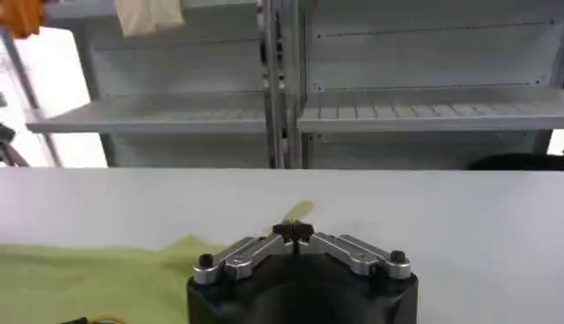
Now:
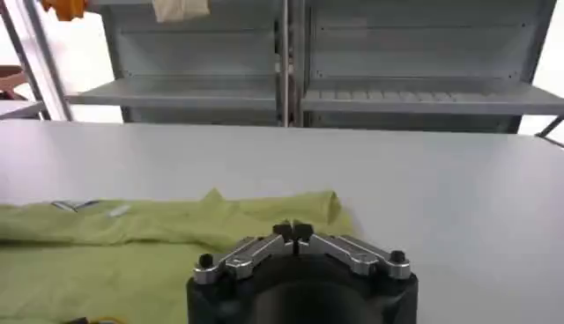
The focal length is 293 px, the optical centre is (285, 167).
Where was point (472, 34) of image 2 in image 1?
[491, 36]
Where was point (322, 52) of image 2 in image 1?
[319, 63]
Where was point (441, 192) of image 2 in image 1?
[538, 301]
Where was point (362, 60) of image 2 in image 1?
[365, 70]
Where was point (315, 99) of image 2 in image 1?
[313, 118]
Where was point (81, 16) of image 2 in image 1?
[37, 32]
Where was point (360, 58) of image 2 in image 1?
[363, 68]
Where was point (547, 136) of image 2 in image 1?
out of view
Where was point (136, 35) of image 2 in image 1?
[112, 52]
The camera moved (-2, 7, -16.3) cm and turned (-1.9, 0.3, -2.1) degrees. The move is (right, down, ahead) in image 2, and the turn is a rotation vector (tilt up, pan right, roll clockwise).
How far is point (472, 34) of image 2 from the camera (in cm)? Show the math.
In image 1: (491, 36)
Lens distortion: small
With the camera's turn undone = (491, 36) rotated by (1.9, -0.3, 2.1) degrees = (497, 32)
Parallax in x = 497 - 472 = 25 px
Pixels from centre = 497 - 285 = 212 px
Depth = (focal length × move right - pixels from centre × move ahead) / parallax = (293 × (-2) - 212 × (-16.3)) / 25 = (-586 - (-3455.6)) / 25 = 2869.6 / 25 = 114.8 cm
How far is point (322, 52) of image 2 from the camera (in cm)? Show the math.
In image 1: (319, 63)
Lens distortion: small
With the camera's turn undone = (319, 63) rotated by (1.9, -0.3, 2.1) degrees = (322, 53)
Parallax in y = 53 - 52 = 1 px, too small to triangulate
Depth ≈ 129.7 cm
